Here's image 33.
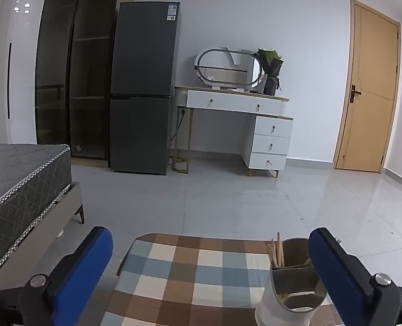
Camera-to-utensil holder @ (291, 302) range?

Approximately 1.0 feet.

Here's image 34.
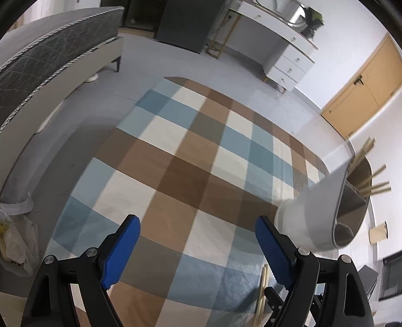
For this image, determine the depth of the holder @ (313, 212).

The camera is 0.6 feet from the holder @ (313, 212).

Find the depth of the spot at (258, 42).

Depth: 5.0 feet.

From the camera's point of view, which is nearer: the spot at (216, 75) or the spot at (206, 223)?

Looks like the spot at (206, 223).

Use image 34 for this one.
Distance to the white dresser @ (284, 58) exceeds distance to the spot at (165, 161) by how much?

The white dresser @ (284, 58) is 3.3 feet farther back.

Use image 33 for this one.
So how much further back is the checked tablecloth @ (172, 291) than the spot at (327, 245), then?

My estimate is 1.2 feet.

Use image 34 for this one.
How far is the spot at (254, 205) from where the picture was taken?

Looks like 0.8 feet.

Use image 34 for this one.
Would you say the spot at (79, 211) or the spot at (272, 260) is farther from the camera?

The spot at (79, 211) is further away.

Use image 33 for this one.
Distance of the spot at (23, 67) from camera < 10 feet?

yes

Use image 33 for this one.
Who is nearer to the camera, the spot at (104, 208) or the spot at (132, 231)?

It's the spot at (132, 231).

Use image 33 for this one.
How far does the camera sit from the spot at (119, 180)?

The camera is 5.8 feet from the spot at (119, 180).

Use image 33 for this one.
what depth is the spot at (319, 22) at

Looks like 6.4 feet.

